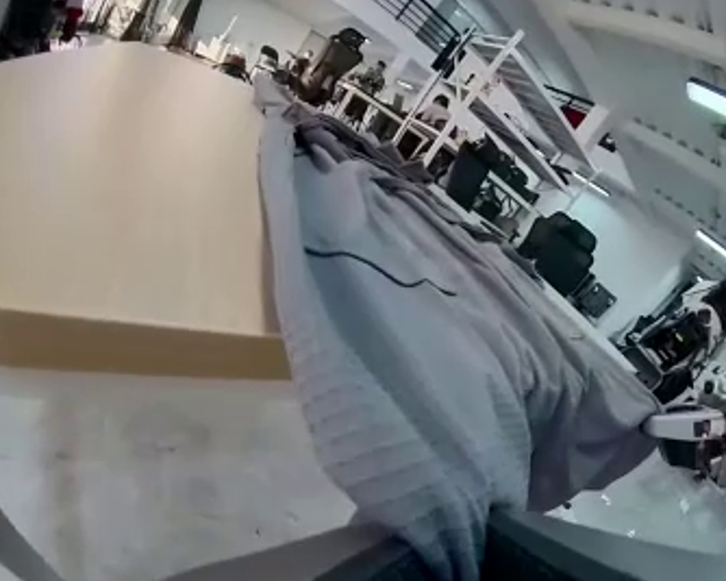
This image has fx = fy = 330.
- How far into the scene is the surface at (620, 83), counting from the camera in m? Answer in a sentence.
- It's 2.75 meters away.
- distance from the surface at (644, 72) to the surface at (685, 375) in m? Tell me briefly.
- Close to 3.08 meters.
- How far into the scene is the surface at (429, 157), counting from the camera in m? Answer in a sentence.
- I'd estimate 2.45 meters.
